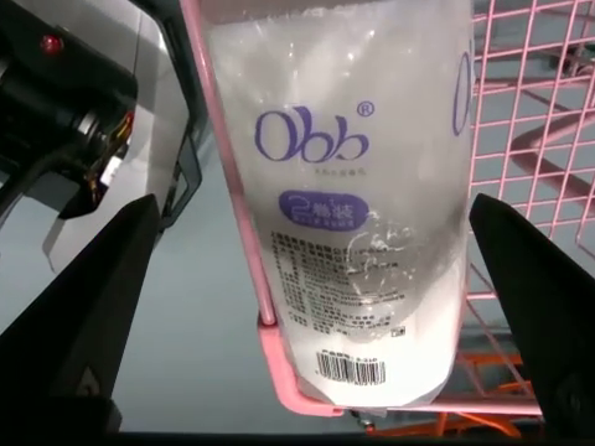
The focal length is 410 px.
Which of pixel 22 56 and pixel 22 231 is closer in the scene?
pixel 22 56

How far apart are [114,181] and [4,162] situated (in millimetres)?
207

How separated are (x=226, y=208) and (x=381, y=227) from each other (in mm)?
851

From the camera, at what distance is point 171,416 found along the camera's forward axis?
1646 mm

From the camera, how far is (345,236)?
0.11 metres

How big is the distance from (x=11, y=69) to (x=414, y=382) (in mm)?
723

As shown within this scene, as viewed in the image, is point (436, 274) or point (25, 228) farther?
point (25, 228)

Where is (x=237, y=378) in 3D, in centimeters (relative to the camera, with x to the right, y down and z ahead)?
(-21.6, 55.4, 143.8)

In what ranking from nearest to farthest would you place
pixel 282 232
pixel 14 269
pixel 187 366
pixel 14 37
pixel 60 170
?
pixel 282 232 < pixel 14 37 < pixel 60 170 < pixel 14 269 < pixel 187 366

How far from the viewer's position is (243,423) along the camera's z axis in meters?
1.67

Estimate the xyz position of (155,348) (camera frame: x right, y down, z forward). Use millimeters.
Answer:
(-465, 412, 1310)

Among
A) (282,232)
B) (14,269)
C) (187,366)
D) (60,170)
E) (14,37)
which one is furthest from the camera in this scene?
(187,366)

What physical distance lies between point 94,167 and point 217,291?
477 mm

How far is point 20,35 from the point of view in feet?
1.85

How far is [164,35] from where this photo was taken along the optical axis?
567mm

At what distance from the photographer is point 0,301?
3.848 ft

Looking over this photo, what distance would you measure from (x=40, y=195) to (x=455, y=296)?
963mm

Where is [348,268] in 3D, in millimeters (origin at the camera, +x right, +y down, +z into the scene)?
(15, 13, 119)

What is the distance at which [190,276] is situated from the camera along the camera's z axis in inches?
42.61

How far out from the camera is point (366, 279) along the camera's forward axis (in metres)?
0.12

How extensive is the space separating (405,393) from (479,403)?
0.322 ft

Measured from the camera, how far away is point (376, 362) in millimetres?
145

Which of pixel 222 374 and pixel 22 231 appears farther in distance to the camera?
pixel 222 374
